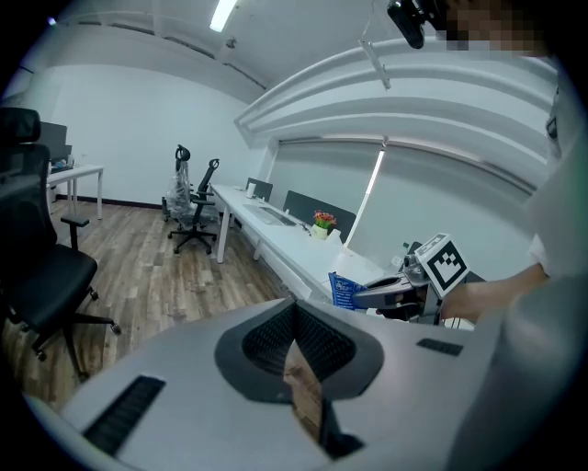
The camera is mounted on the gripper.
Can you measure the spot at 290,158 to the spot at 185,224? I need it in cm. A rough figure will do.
170 cm
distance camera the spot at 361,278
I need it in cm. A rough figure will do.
58 cm
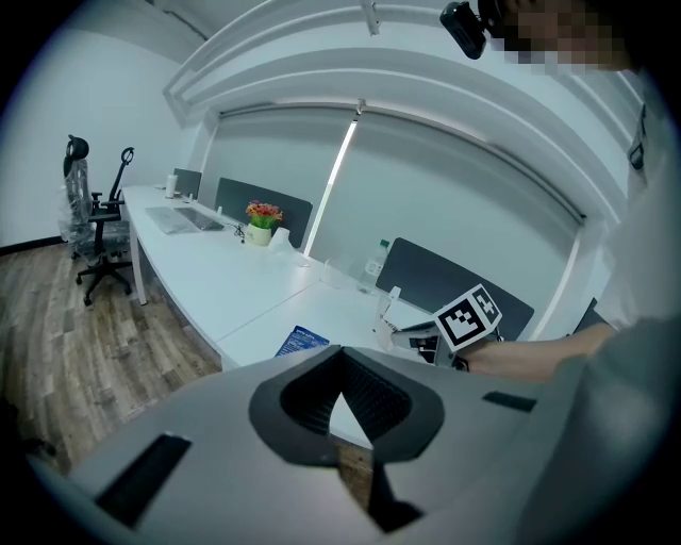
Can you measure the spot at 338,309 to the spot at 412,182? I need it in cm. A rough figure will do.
83 cm
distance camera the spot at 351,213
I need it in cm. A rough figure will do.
97 cm
